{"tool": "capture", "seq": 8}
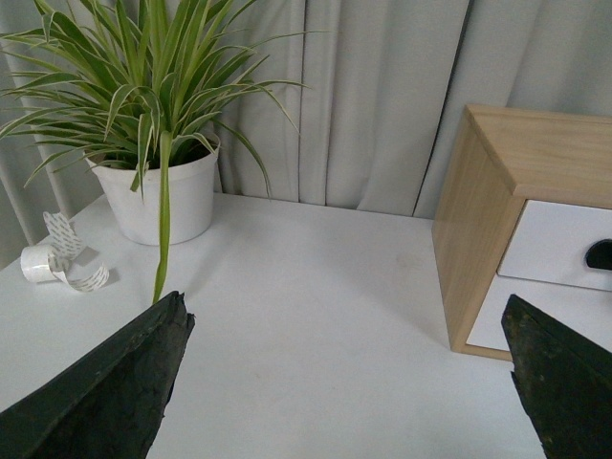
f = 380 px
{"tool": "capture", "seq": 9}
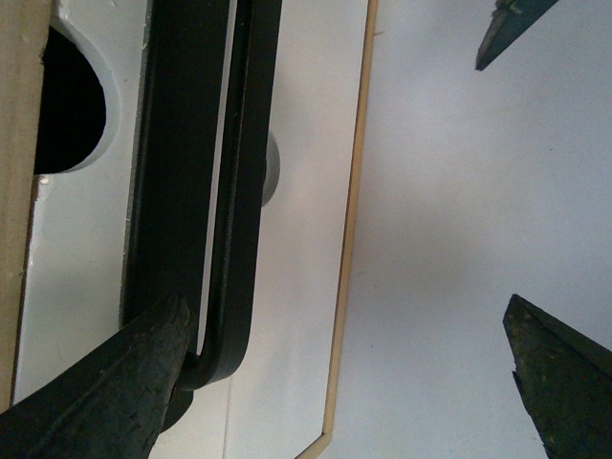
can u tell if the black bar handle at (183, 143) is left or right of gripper Left.
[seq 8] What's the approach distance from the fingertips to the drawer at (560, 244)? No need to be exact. 200 mm.
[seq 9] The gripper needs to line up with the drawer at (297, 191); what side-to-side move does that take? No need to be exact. Left by 13 mm.
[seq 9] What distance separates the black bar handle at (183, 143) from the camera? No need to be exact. 113 mm.
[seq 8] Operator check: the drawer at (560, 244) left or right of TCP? Right.
